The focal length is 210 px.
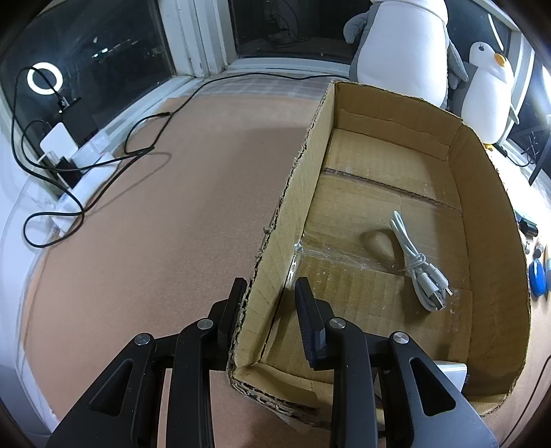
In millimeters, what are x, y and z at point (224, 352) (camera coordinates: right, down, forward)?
(-17, 44, 65)

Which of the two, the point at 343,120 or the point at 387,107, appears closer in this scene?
the point at 387,107

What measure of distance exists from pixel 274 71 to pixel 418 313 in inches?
18.82

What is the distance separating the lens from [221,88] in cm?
33.4

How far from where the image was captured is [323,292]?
0.415ft

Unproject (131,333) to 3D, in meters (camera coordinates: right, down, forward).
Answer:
(-0.107, 0.079, 0.121)

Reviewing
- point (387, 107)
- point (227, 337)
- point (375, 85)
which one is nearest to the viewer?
point (227, 337)

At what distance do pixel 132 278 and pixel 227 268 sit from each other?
0.277 feet

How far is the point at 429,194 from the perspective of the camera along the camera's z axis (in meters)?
0.160

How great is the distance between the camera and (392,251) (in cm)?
13.7

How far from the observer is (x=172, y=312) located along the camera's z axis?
0.428ft

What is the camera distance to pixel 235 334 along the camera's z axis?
0.068 m

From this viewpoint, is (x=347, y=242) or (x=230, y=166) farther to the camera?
(x=230, y=166)

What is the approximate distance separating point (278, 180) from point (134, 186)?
0.163 m

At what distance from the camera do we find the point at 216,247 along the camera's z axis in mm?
155

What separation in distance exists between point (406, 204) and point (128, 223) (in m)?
0.261

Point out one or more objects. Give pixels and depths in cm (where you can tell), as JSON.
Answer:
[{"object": "window", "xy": [106, 74]}, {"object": "white power strip", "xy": [86, 172]}, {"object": "open cardboard box", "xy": [344, 131], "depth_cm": 21.3}, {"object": "coiled white cable", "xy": [418, 265]}]

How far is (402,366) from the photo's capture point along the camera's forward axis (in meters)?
0.050
